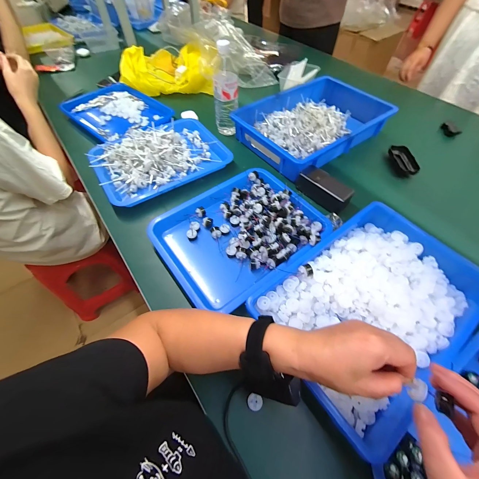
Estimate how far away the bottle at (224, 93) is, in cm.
64.2
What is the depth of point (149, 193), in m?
0.580
